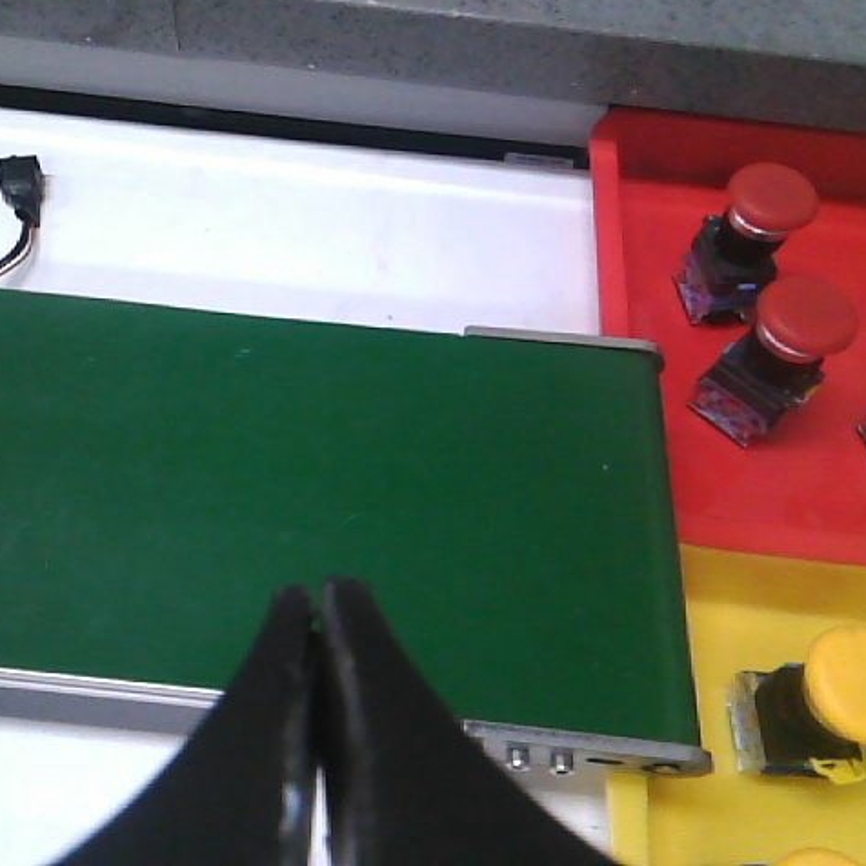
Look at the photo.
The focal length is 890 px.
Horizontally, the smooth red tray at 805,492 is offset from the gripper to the right.
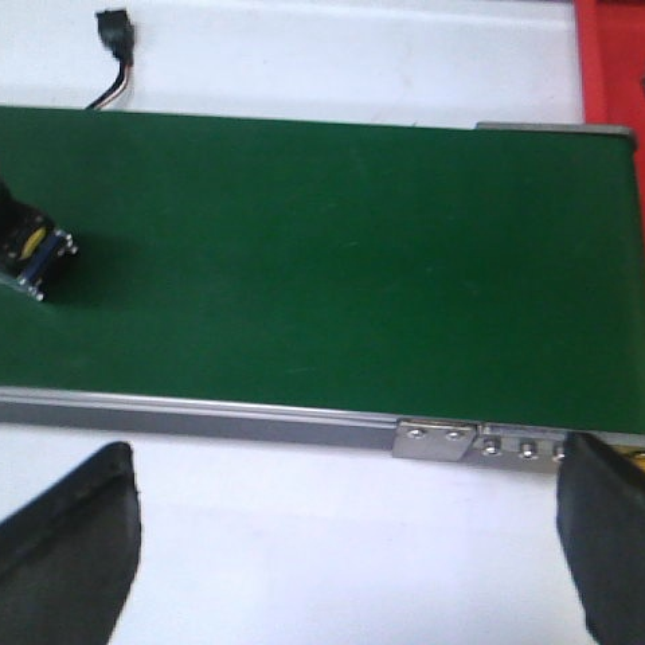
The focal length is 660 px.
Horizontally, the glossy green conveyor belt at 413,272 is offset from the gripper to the right.
